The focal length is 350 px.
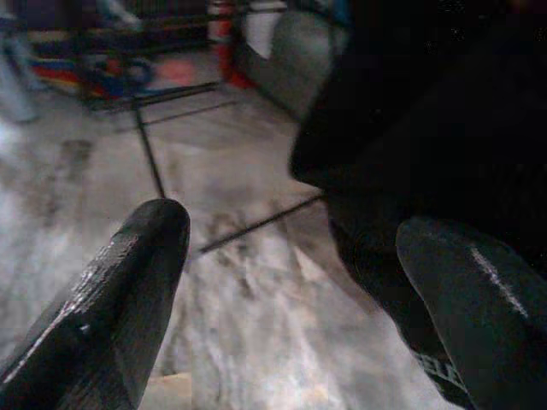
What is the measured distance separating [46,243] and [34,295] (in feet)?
0.456

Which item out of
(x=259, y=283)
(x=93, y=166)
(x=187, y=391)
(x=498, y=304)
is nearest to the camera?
(x=498, y=304)

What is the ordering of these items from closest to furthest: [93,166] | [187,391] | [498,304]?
[498,304]
[187,391]
[93,166]

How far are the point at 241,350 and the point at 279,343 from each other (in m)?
0.077

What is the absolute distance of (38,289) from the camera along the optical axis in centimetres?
75.1

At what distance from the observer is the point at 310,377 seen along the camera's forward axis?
66.7 centimetres

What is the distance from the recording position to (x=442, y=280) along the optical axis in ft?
0.260

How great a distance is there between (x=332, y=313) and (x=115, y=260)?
0.757m

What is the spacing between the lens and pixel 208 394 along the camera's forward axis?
0.635 m

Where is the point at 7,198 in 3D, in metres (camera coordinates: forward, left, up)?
(0.903, 0.702, 0.011)

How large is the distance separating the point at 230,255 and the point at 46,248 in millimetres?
433

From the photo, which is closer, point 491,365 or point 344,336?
point 491,365

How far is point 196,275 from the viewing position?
804 mm

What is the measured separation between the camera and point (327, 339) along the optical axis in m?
0.724

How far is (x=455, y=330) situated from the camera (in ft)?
0.244

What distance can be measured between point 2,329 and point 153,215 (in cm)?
83.0

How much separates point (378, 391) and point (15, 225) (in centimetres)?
91.3

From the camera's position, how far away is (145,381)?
0.243 ft

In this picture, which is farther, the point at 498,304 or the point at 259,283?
the point at 259,283

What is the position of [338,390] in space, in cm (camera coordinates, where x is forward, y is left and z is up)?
(65.5, -12.0, -35.7)

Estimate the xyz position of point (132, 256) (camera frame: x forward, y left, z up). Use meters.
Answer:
(0.066, 0.027, -0.010)

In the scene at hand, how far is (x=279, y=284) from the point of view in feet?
2.647
